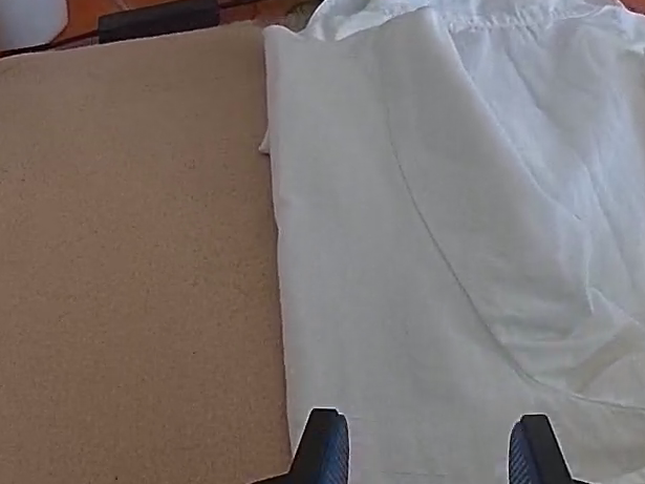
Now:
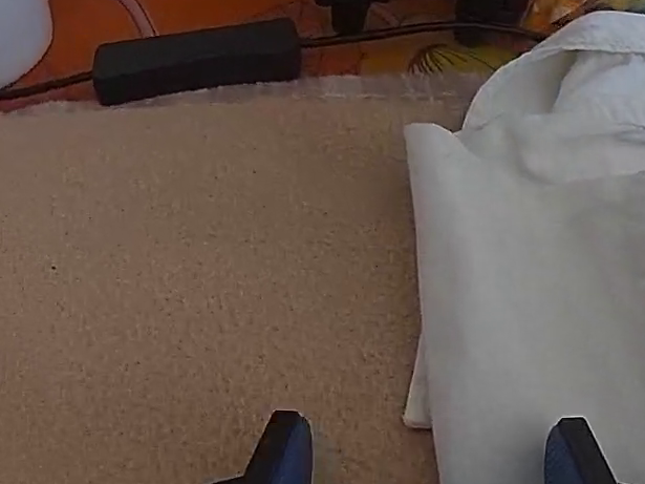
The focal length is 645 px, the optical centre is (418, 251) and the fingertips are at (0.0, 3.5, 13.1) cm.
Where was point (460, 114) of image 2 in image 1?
[304, 24]
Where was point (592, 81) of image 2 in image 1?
out of view
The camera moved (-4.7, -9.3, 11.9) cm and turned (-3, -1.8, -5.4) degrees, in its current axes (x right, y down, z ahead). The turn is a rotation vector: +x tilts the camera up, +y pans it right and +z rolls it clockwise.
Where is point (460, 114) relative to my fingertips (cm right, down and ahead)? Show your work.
In image 1: (304, 24)
Lens distortion: too large to triangulate
Estimated depth ≈ 18.8 cm
Right of the camera = (x − centre x) × depth / focal length = (460 − 418) × 18.8 / 645 = 1.2 cm
Down from the camera = (y − centre y) × depth / focal length = (114 − 251) × 18.8 / 645 = -4.0 cm
Offset = (right, down, depth) − fingertips = (1.2, -4.0, 18.8) − (0.0, 3.5, 13.1) = (1.2, -7.5, 5.7) cm
Between the fingers? no
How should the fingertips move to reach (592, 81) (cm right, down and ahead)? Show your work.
In image 1: out of view, so can't triangulate
Estimated depth ≈ 18.2 cm
Right of the camera ≈ 5.2 cm
Down from the camera ≈ -5.1 cm
Offset = (right, down, depth) − fingertips = (5.2, -5.1, 18.2) − (0.0, 3.5, 13.1) = (5.2, -8.6, 5.1) cm
Between the fingers? no
